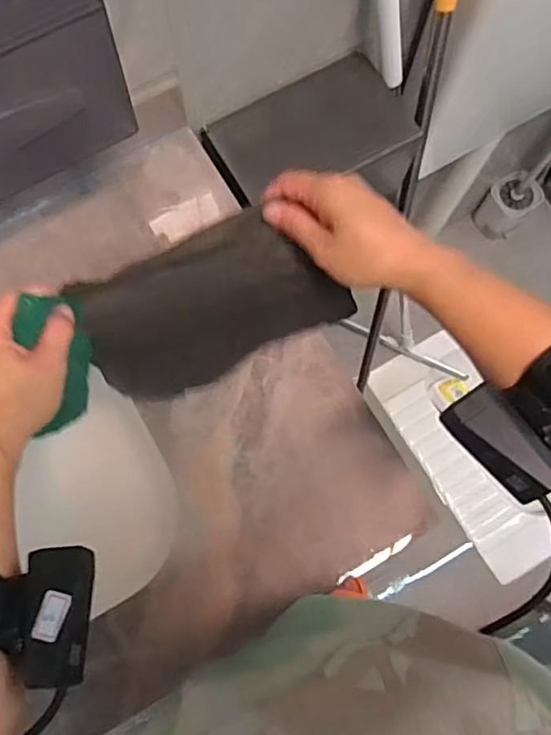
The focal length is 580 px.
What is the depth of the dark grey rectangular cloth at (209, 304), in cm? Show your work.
Endpoints: (92, 362), (317, 267)
Physical size ≈ 19.4 cm
Apparent size = √((317 - 92)² + (362 - 267)²) = 244 px
Depth = focal length × physical size / apparent size = 580 × 19.4 / 244 = 46.1 cm
